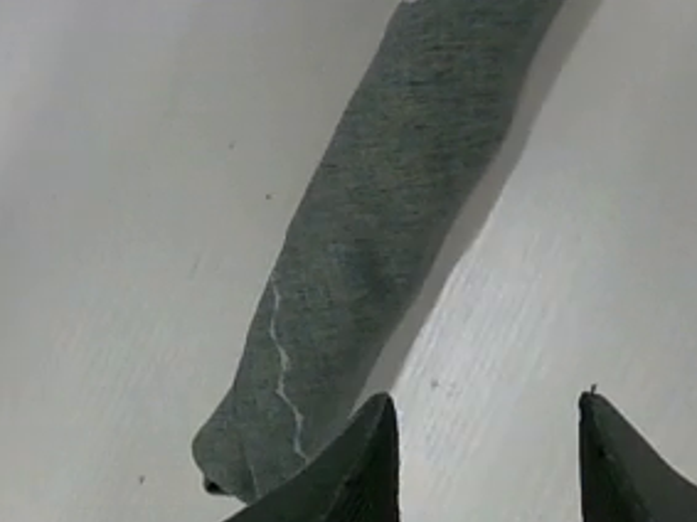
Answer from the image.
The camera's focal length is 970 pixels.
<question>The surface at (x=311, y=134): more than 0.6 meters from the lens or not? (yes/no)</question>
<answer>no</answer>
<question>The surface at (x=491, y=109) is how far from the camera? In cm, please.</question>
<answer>33.9</answer>
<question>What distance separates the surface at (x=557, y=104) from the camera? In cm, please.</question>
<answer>34.3</answer>
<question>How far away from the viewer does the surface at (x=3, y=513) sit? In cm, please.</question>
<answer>47.0</answer>
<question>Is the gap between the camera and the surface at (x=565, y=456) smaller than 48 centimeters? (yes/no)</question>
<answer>yes</answer>
